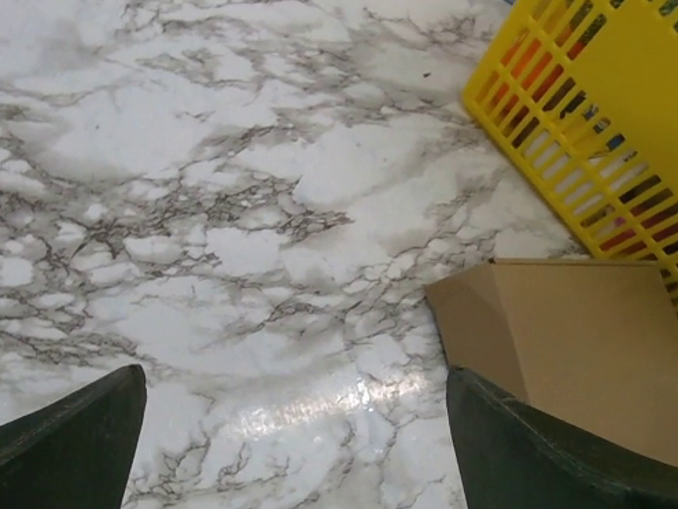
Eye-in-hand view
Robot, is the yellow basket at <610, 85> under 28 inches from your finger tips? Write 1 for yes and 0 for no. 1
Am I, at my fingertips, closer than 20 inches to the box at <579, 338>? Write 1 for yes and 0 for no. 1
